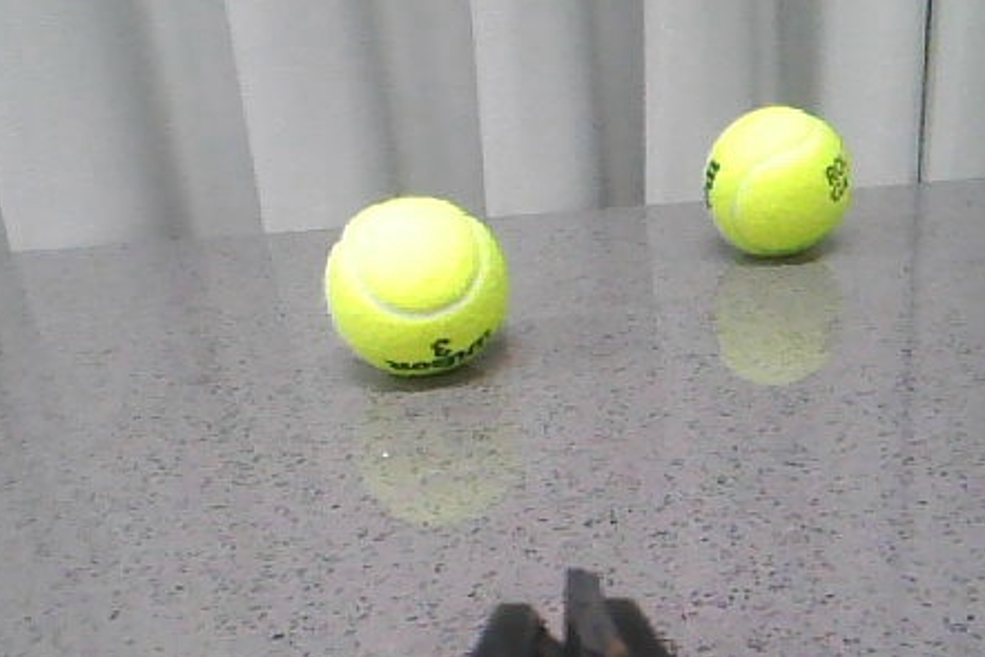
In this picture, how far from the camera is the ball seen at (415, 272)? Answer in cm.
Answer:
38.8 cm
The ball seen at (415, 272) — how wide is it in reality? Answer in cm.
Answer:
6.6 cm
